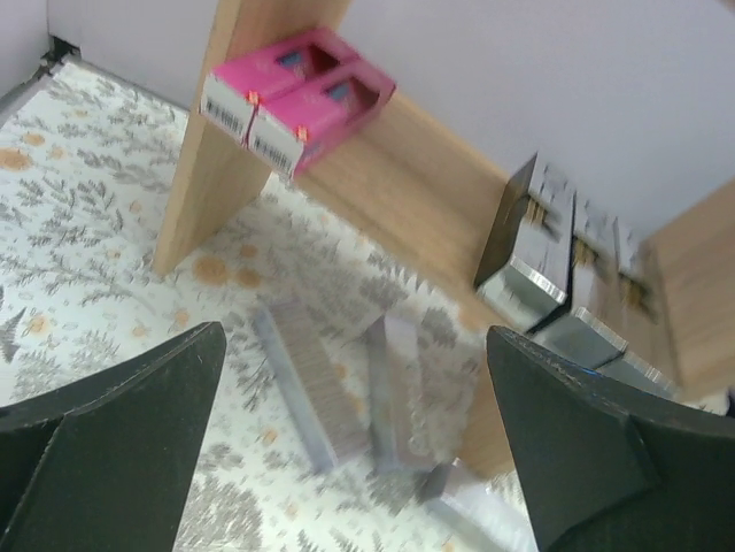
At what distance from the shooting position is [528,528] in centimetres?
44.4

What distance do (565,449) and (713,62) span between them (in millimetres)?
664

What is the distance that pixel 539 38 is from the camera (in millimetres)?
545

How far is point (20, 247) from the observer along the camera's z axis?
406mm

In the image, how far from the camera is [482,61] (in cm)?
57.5

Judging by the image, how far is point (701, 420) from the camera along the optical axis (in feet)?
0.235

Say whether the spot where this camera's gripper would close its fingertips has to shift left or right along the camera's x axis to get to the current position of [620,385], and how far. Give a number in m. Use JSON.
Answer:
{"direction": "right", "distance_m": 0.056}

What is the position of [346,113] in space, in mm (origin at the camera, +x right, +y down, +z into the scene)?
(-9, -118, 319)

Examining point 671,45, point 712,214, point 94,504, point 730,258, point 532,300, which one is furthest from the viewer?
point 671,45

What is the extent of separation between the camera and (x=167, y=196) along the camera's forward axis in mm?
516

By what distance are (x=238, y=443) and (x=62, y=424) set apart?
355 millimetres

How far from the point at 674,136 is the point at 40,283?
0.782 metres

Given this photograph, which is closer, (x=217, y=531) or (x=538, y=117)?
(x=217, y=531)

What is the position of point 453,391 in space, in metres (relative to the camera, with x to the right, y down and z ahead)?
(0.116, 0.136, 0.552)

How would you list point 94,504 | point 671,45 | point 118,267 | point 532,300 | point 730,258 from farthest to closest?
point 671,45 → point 118,267 → point 730,258 → point 532,300 → point 94,504

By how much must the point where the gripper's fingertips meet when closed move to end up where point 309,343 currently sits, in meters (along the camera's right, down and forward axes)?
(-0.047, 0.044, 0.298)

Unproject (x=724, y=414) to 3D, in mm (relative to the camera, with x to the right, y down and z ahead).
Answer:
(570, 209, 693)

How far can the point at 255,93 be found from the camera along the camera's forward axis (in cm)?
27.5

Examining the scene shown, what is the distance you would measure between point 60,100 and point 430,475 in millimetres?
593

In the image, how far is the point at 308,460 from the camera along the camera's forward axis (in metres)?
0.419

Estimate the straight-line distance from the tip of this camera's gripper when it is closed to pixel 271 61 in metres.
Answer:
0.236

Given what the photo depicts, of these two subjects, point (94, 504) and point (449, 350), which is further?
point (449, 350)

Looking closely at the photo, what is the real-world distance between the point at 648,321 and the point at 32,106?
0.645 metres

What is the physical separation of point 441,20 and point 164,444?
583 mm

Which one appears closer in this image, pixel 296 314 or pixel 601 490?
pixel 601 490

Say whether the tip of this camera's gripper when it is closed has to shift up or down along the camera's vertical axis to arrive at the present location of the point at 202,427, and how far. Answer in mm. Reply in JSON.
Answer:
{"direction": "down", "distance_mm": 25}

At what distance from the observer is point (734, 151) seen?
0.627 meters
